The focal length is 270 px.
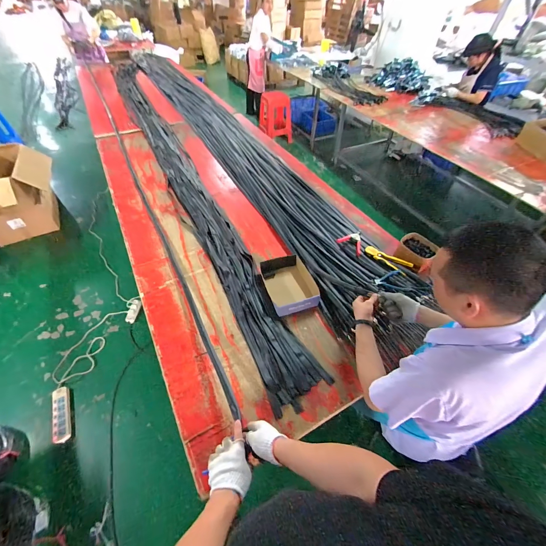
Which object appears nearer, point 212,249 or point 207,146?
point 212,249

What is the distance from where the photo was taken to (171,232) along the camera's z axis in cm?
139.0

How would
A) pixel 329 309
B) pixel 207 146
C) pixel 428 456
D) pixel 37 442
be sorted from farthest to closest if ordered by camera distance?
pixel 207 146, pixel 37 442, pixel 329 309, pixel 428 456

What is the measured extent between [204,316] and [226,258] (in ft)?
0.981

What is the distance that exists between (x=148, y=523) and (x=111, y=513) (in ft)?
0.565

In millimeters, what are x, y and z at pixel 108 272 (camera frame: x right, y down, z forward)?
(-1306, -7, 2142)

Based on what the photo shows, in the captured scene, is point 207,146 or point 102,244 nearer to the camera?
point 207,146

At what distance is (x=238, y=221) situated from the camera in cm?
155.1

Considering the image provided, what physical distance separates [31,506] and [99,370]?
0.632 m

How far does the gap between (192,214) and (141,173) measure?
0.604 meters

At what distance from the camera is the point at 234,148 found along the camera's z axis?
1904mm

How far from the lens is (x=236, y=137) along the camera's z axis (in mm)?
1984

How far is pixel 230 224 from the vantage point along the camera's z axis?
1414 millimetres

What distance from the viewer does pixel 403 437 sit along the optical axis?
80.7 cm

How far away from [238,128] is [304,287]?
1.554 m

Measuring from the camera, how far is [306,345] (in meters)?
1.012

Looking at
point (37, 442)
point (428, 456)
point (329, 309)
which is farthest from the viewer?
point (37, 442)

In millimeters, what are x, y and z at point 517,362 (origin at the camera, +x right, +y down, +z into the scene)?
(580, 212, 641)

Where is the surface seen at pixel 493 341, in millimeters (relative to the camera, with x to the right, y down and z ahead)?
(432, 134, 529)

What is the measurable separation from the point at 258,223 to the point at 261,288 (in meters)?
0.501

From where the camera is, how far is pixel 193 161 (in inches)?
74.52

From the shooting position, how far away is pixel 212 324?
1038 mm

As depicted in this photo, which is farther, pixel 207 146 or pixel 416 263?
pixel 207 146
